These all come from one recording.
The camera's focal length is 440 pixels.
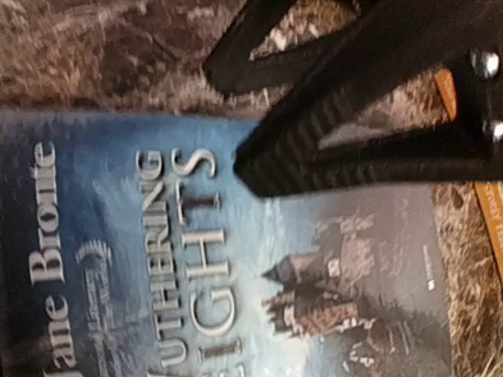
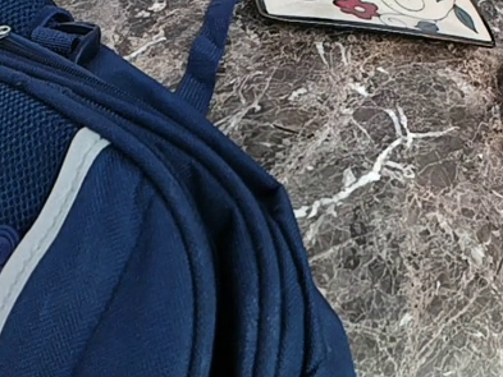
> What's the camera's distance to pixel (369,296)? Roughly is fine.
0.23 metres.
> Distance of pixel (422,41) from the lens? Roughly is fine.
0.34 metres.
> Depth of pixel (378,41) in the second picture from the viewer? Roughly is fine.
0.33 metres.
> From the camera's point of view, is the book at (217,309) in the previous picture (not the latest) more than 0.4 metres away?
Nope.
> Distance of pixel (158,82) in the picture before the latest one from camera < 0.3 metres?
Yep.
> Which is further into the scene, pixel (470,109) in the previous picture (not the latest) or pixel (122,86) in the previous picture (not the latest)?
Pixel (122,86) in the previous picture (not the latest).
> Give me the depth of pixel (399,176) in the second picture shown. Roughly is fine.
0.27 metres.
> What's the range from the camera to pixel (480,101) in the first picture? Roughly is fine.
0.09 metres.
